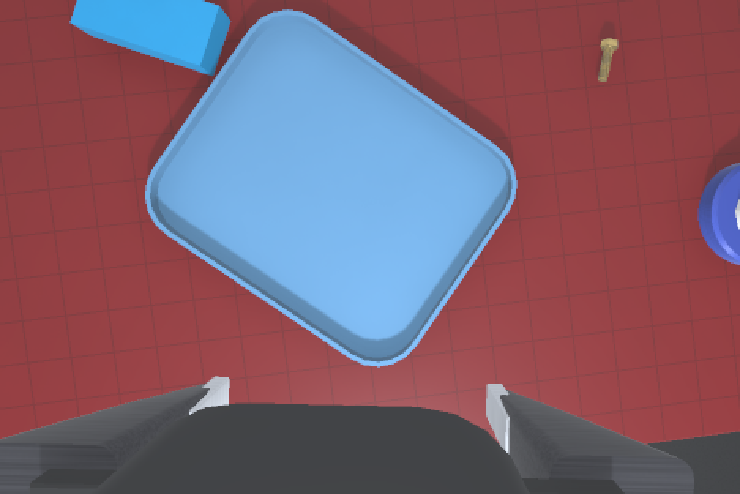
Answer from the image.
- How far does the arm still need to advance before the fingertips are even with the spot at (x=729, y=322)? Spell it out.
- Twenty-seven centimetres.
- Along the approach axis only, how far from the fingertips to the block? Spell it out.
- Twenty-three centimetres.
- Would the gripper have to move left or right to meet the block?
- Left.
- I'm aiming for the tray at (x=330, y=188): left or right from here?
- Left.
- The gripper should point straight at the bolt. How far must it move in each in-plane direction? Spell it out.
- Right by nineteen centimetres and up by nineteen centimetres.
